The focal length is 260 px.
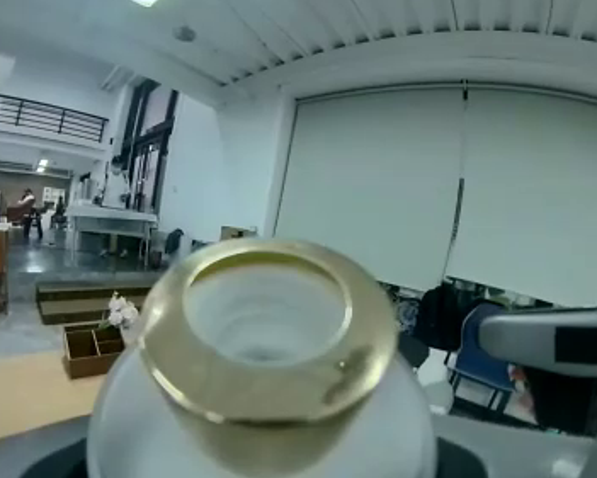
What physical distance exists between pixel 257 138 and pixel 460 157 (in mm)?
1936

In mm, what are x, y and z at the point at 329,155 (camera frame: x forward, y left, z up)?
(2473, -303, 799)

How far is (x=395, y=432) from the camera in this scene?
62 millimetres

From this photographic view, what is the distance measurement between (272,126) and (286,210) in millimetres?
897

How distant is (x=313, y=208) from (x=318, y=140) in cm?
68.6

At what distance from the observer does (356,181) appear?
7.614 feet

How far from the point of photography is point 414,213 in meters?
2.057

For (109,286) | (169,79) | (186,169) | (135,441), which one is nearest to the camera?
(135,441)

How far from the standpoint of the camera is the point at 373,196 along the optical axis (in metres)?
2.238

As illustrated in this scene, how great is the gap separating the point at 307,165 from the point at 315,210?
465 millimetres

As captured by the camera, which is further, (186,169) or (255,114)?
(186,169)

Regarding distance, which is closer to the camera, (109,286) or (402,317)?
(402,317)

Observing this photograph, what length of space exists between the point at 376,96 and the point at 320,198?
1087 mm

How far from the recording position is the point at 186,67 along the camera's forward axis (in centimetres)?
257.4

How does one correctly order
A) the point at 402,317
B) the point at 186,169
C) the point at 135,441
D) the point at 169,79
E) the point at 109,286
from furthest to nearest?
the point at 186,169 → the point at 169,79 → the point at 109,286 → the point at 402,317 → the point at 135,441

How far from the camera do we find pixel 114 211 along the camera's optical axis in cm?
269.3

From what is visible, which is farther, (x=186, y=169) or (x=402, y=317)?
(x=186, y=169)

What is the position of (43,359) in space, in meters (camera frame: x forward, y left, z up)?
(0.507, 0.792, -0.367)

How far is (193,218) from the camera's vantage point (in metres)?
3.239

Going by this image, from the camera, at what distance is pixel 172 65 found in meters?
2.447

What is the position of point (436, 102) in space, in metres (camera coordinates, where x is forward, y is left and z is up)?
(1.991, -1.165, 1.138)

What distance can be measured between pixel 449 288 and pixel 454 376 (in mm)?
683

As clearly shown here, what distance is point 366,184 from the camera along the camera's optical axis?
227.1 cm
